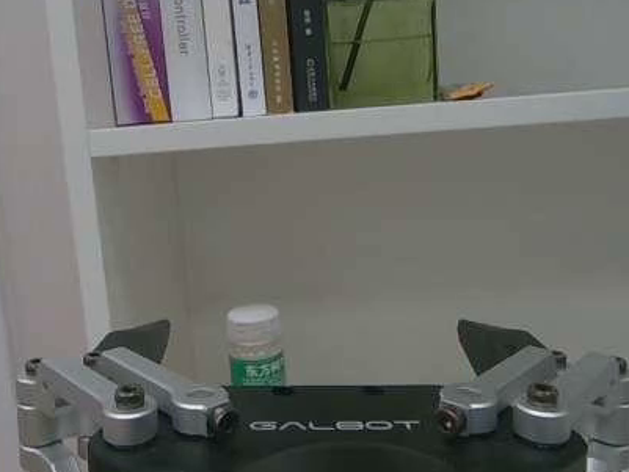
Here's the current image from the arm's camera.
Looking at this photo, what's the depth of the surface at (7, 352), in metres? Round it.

0.68 metres

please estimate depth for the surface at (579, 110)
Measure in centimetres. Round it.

40 centimetres

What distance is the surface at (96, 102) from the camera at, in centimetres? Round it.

42 centimetres

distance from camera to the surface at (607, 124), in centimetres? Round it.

63 centimetres

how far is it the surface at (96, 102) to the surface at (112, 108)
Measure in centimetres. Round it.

3 centimetres

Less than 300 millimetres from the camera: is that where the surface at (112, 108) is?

no

